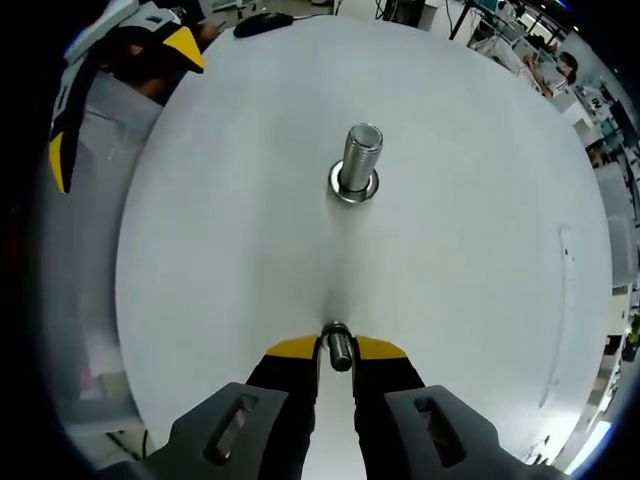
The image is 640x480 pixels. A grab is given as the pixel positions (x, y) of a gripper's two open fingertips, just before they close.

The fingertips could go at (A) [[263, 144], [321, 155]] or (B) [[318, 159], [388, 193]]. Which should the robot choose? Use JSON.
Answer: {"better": "B", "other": "misses"}

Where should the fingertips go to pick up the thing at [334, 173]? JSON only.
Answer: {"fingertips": [[326, 159], [388, 178]]}

